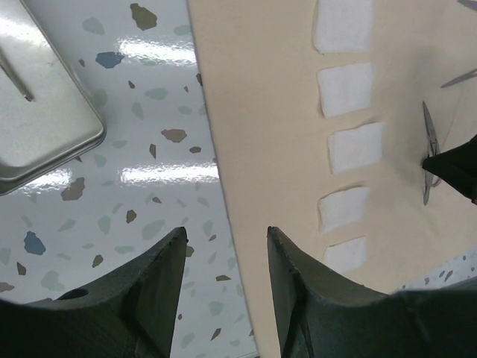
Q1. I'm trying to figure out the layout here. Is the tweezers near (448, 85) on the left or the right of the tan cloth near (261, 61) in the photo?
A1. right

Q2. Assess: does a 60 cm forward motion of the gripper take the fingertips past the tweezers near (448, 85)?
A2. yes

